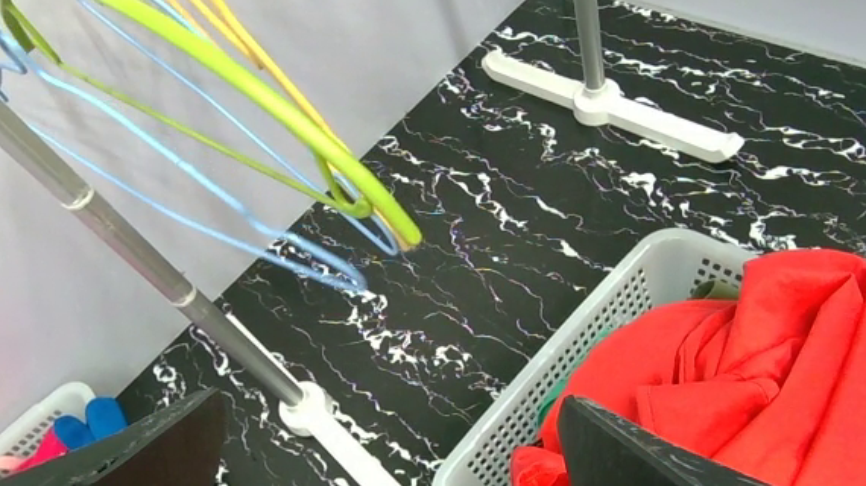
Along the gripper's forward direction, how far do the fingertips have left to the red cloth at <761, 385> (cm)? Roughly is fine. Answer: 12 cm
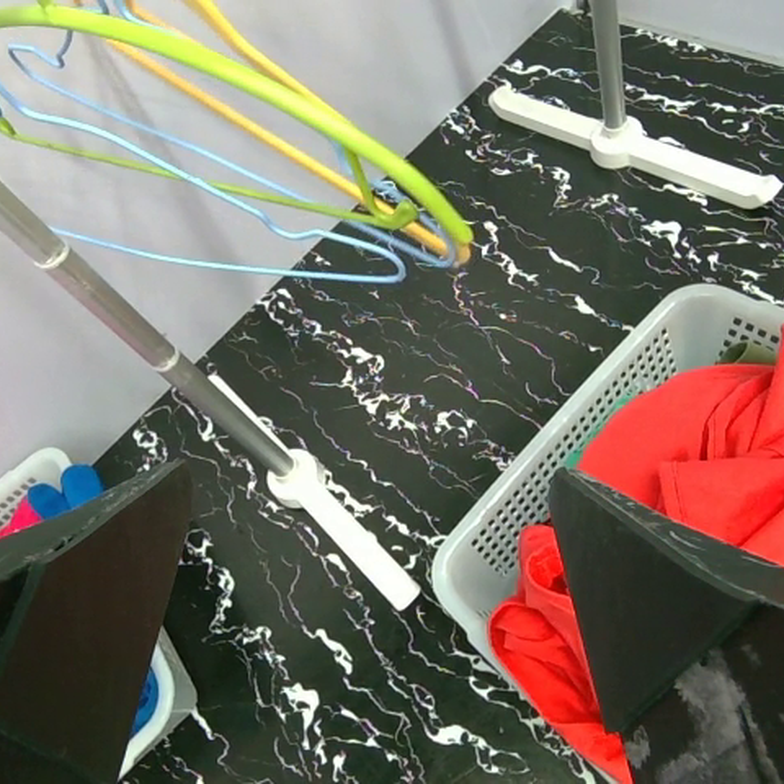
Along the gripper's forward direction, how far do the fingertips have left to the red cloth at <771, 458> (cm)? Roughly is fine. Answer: 12 cm
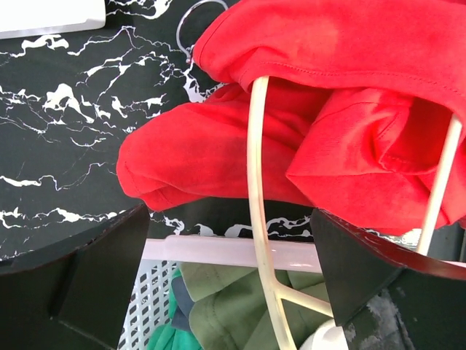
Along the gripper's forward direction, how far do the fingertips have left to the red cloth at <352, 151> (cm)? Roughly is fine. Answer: 4 cm
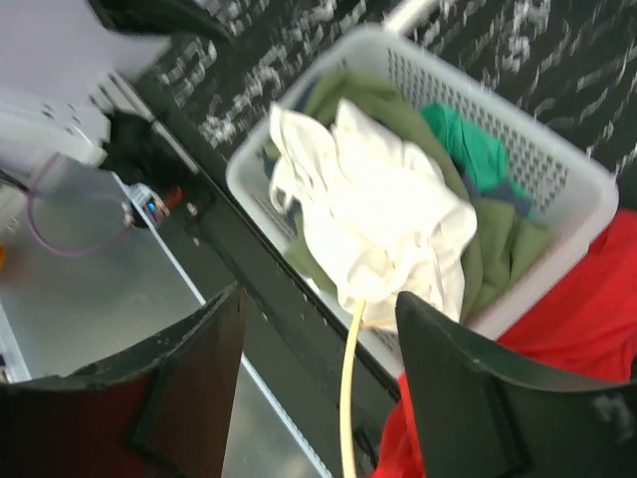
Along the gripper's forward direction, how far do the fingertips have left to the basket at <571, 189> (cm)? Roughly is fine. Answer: 19 cm
